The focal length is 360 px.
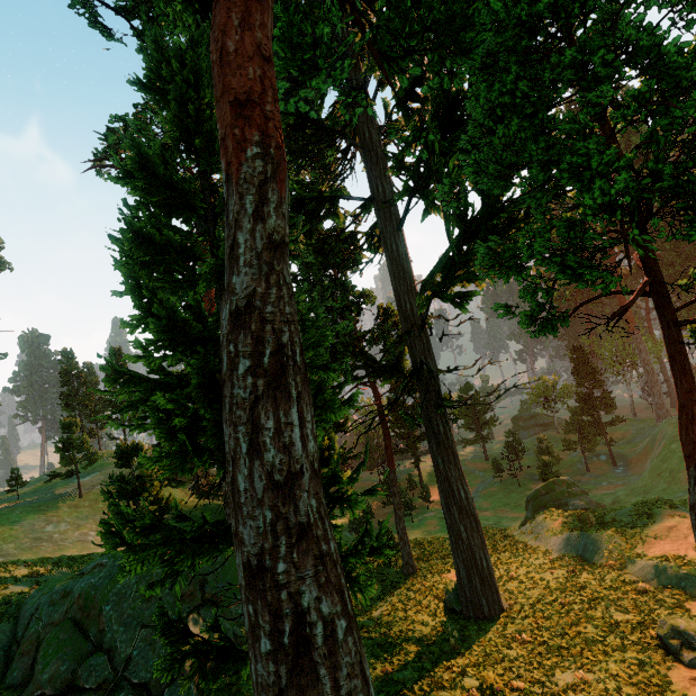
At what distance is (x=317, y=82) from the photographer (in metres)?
6.84

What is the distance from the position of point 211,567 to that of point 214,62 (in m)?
23.3

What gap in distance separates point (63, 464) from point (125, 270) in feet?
141

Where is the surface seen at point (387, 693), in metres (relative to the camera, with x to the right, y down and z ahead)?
(1.21, 10.71, 11.08)

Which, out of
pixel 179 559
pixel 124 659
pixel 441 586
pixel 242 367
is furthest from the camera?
pixel 441 586

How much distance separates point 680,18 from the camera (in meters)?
8.19

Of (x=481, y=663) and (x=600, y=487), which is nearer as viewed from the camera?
(x=481, y=663)

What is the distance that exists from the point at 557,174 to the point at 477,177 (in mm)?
2091

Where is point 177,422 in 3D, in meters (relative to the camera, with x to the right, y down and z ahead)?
(-2.57, 1.12, 5.37)

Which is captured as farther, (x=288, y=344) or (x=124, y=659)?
(x=124, y=659)

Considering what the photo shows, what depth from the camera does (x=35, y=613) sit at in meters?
13.5

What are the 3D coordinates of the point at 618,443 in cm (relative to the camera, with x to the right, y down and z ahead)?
(3912, 1383, 5228)

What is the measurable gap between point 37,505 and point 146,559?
43.7 metres

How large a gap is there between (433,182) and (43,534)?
42.0m

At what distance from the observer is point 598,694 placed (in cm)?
1049

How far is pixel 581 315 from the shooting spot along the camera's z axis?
233ft

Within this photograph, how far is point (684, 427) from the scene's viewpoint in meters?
10.3

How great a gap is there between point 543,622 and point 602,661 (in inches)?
152

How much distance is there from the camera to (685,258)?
5034 cm

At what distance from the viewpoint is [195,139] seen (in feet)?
24.2

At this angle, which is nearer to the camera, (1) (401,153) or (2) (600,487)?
(1) (401,153)

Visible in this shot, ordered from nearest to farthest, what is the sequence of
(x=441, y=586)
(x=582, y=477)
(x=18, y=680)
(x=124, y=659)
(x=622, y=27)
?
(x=622, y=27) < (x=124, y=659) < (x=18, y=680) < (x=441, y=586) < (x=582, y=477)

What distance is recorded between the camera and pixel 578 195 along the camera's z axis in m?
8.49
